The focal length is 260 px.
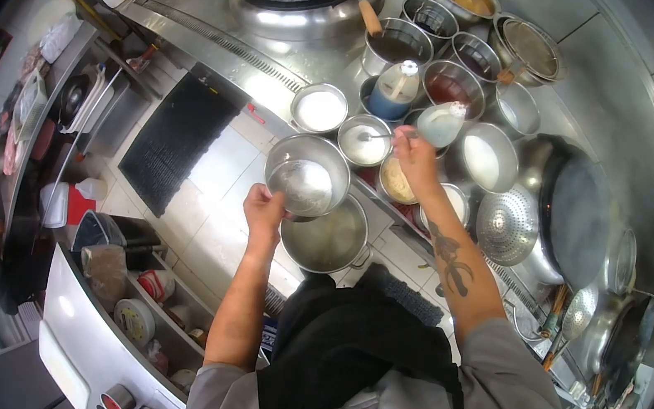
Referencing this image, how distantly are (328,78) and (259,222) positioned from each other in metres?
0.502

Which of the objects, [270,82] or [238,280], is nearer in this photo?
[238,280]

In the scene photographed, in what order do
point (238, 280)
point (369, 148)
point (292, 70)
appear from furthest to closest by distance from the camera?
point (292, 70) → point (369, 148) → point (238, 280)

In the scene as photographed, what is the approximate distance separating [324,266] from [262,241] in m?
0.552

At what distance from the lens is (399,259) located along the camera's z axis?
1.368 metres

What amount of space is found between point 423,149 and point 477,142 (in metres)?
0.286

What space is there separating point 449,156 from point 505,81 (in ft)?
0.861

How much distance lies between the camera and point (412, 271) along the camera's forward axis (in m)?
1.349

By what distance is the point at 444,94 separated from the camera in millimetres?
602

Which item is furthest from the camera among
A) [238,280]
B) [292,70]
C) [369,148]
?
[292,70]

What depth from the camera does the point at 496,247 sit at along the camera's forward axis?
0.643 metres

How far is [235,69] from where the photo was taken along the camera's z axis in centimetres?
61.6

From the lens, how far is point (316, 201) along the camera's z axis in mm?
620

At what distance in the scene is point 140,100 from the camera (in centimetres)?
125.0

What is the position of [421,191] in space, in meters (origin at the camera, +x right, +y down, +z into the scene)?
(0.164, -0.023, 0.422)

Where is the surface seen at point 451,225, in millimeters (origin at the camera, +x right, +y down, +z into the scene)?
(211, 33, 397)

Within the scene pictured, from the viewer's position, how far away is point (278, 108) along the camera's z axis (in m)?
0.662

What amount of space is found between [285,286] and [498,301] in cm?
119.7

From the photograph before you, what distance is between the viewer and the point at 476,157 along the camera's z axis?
0.580 m

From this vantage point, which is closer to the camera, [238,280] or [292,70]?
[238,280]

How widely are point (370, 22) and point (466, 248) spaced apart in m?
0.469

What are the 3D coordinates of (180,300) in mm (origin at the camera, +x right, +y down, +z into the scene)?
(-752, 469, 1071)

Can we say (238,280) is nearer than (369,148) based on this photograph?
Yes
